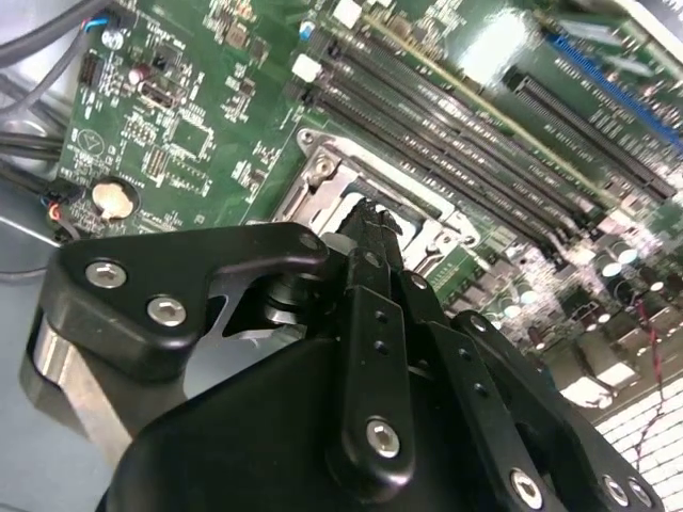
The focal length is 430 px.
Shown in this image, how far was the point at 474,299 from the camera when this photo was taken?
0.742ft

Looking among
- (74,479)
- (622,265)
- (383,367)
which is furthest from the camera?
(622,265)

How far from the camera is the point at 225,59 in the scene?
0.173m

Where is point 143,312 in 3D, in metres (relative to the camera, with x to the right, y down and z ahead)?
(-0.031, 0.009, 0.067)

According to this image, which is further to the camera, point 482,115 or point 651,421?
point 651,421

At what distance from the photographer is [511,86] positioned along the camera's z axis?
166 mm

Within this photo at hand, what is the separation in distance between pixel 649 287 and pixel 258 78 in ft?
0.693

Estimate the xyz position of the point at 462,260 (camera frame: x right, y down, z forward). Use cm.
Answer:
(6.4, 0.3, 21.9)

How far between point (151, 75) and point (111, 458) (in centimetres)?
15.5

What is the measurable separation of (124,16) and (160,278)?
144mm

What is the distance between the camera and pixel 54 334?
0.224 ft

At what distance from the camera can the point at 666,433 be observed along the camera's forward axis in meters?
0.199

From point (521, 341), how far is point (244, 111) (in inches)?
7.78

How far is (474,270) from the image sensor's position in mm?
222

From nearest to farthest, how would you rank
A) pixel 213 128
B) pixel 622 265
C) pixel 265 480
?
pixel 265 480
pixel 213 128
pixel 622 265

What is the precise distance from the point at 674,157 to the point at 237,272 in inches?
7.72

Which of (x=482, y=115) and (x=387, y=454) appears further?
(x=482, y=115)

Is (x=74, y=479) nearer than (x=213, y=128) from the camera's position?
Yes

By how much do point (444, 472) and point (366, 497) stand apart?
0.68 inches

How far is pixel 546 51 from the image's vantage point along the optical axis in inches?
6.41

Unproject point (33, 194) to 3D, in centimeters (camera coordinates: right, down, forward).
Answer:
(-16.7, -3.3, 22.9)

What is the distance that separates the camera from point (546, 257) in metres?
0.200

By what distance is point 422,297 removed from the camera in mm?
119
